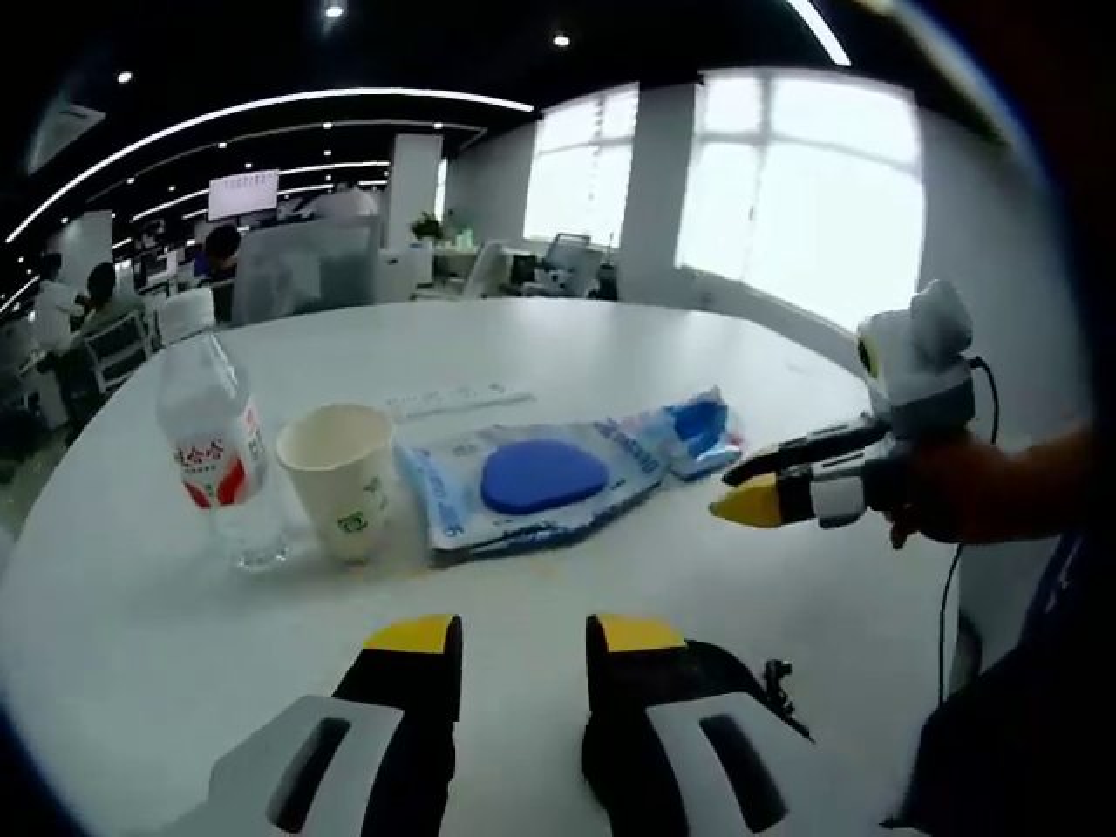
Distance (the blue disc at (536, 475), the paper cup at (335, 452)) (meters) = 0.144
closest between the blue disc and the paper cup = paper cup
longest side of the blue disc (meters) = 0.096
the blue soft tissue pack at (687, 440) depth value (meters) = 0.341
